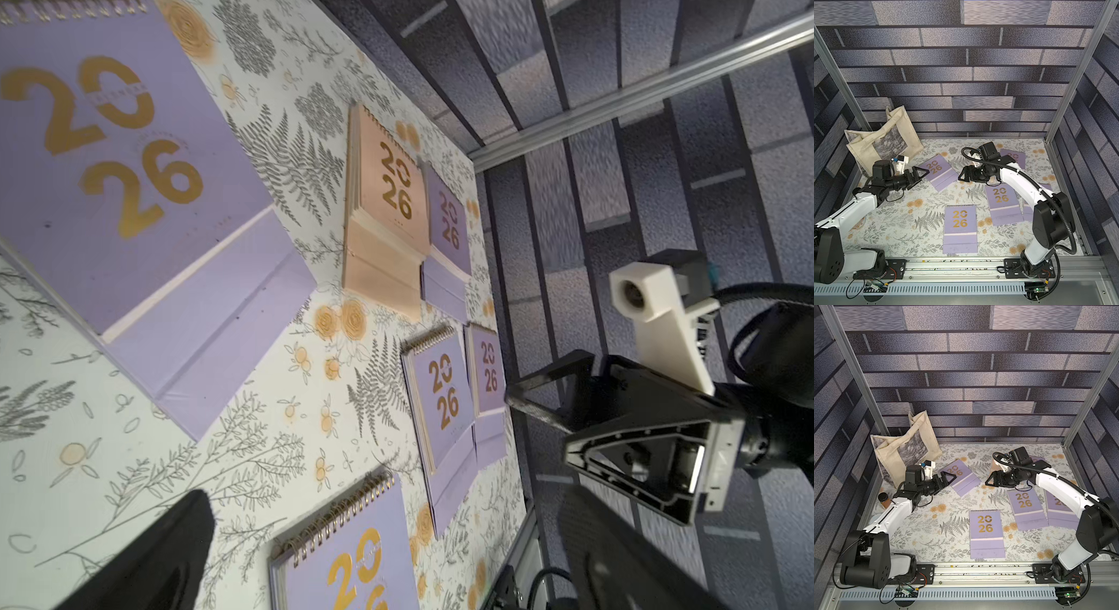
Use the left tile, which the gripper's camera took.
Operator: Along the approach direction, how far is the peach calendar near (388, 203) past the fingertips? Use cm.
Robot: 37.0
